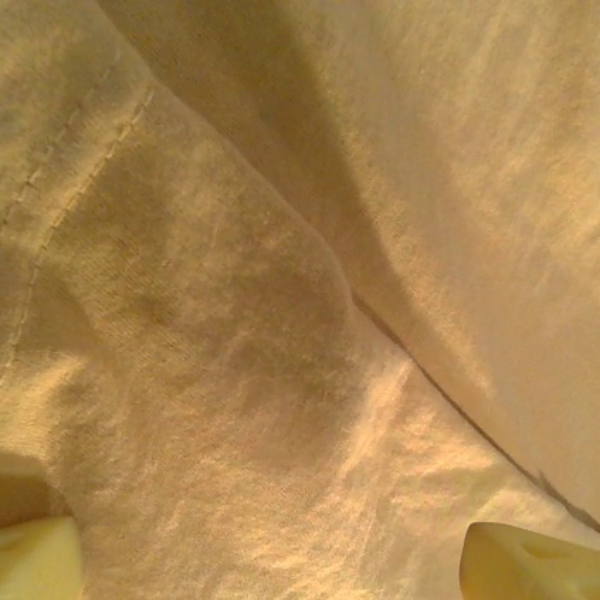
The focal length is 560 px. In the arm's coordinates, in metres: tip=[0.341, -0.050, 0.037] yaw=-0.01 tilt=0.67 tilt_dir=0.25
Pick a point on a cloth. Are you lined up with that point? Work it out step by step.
Cloth: pixel (278, 291)
Where the gripper would land if lowered straight down: (211, 497)
Offset right in the picture ≈ 0.013 m
Offset up in the picture ≈ 0.040 m
Picture right, in the arm's axes = (cos(yaw), sin(yaw)) = (cos(-0.01), sin(-0.01)) = (1.000, -0.010)
Picture up, in the arm's axes = (-sin(yaw), cos(yaw)) = (0.010, 1.000)
Move = offset right * picture right + offset up * picture up = 0.013 * (1.000, -0.010) + 0.040 * (0.010, 1.000) = (0.013, 0.040) m
New position = tip + move = (0.341, -0.050) + (0.013, 0.040) = (0.354, -0.010) m
Distance to move = sqrt(0.013^2 + 0.040^2) = 0.042 m
Lined up (within 0.02 m)? 0.042 >= 0.02, so no
